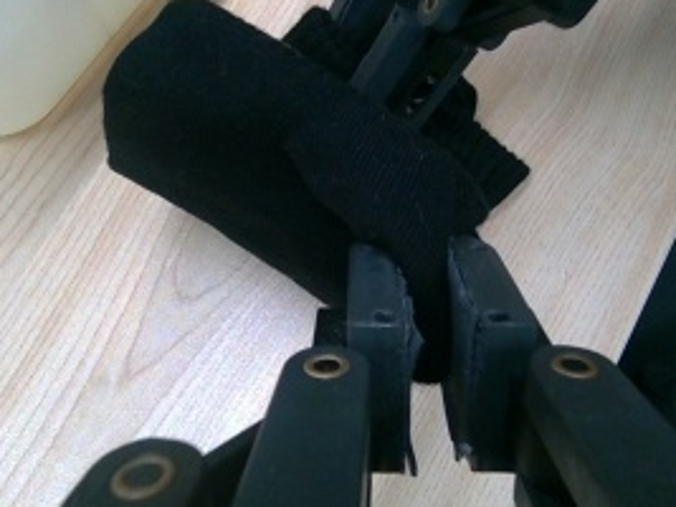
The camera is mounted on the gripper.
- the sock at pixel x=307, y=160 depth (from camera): 9 centimeters
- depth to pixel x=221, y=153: 12 centimeters
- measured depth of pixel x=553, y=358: 6 centimeters
